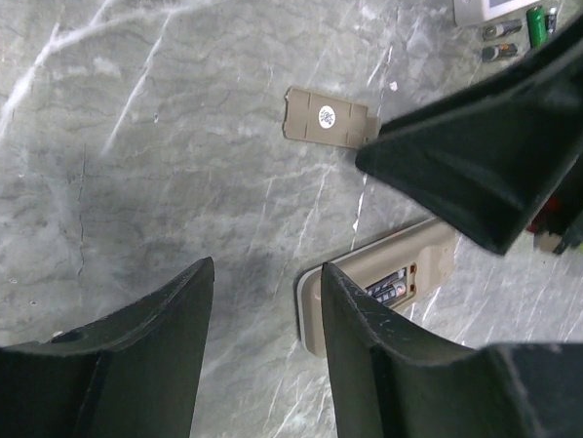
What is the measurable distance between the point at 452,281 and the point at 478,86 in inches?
6.89

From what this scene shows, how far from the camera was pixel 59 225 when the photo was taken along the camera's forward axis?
13.2 centimetres

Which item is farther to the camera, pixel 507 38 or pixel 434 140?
pixel 507 38

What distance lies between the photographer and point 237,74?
0.537ft

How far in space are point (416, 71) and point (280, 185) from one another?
4.76 inches

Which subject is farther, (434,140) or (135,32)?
(434,140)

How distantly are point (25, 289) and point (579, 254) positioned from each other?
60.7 centimetres

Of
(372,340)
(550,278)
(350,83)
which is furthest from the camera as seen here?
(550,278)

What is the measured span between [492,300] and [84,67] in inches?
14.91

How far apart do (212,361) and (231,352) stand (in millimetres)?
11

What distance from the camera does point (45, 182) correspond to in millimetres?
127

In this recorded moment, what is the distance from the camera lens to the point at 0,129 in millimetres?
117

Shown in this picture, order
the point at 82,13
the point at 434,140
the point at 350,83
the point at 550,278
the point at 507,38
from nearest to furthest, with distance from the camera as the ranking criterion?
1. the point at 82,13
2. the point at 434,140
3. the point at 350,83
4. the point at 507,38
5. the point at 550,278

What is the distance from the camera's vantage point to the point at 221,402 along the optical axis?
0.190m

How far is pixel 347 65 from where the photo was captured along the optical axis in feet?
0.658

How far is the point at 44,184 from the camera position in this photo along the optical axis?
0.127 m

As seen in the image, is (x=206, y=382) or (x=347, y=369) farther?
(x=206, y=382)

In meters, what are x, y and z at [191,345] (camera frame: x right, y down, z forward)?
(-0.030, 0.038, 0.112)

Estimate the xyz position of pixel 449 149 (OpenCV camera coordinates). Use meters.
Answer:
(0.068, -0.030, 0.165)

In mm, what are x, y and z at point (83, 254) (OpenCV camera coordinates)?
(-77, 13, 138)

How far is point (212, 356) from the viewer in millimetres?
181

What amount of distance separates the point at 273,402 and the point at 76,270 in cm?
13.2

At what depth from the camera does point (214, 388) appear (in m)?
0.186
